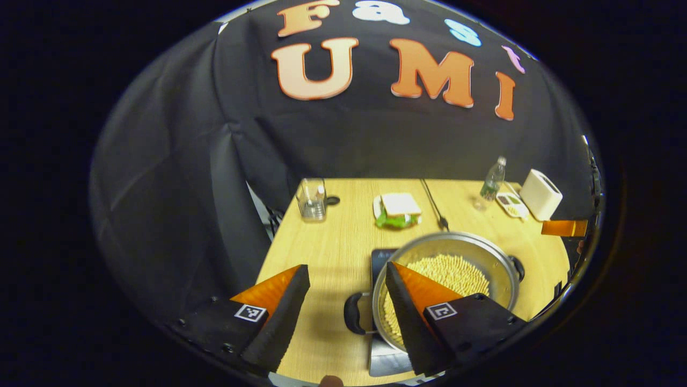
What is the depth value of the surface at (439, 262)? A rough figure will do. Reply in plain English.
Answer:
The image puts the surface at (439, 262) at a depth of 27 centimeters.
distance from camera to the surface at (393, 267)? A rough figure will do. Reply in plain English.
Answer:
Along the camera's viewing axis, the surface at (393, 267) is 13 centimeters out.
How much distance separates the camera from the surface at (223, 235)? A rough figure will do. Reply in plain English.
Answer:
From the look of it, the surface at (223, 235) is 51 centimeters from the camera.
Figure out the depth difference between the surface at (255, 235) and the closer surface at (277, 112)
A rough figure will do. Reply in plain English.
Answer:
How much farther the surface at (255, 235) is than the surface at (277, 112) from the camera: 17 centimeters.
Could you work out the distance between the surface at (223, 235) and the surface at (248, 112)? A rough figure will do. Reply in plain English.
Answer:
In the real scene, the surface at (223, 235) and the surface at (248, 112) are separated by 53 centimeters, point to point.
From where this photo was taken, how far away is the surface at (256, 230)? A rough figure will do. Reply in plain English.
Answer:
Looking through the camera, the surface at (256, 230) is about 69 centimeters away.
How far does the surface at (248, 112) lie from the point of view of this shot? A rough figure will do. Reply in plain English.
Answer:
From the look of it, the surface at (248, 112) is 50 centimeters from the camera.
Please give distance of the surface at (256, 230) from the surface at (393, 267). A rough figure will do. Reply in plain English.
Answer:
In the real scene, the surface at (256, 230) and the surface at (393, 267) are separated by 72 centimeters, point to point.
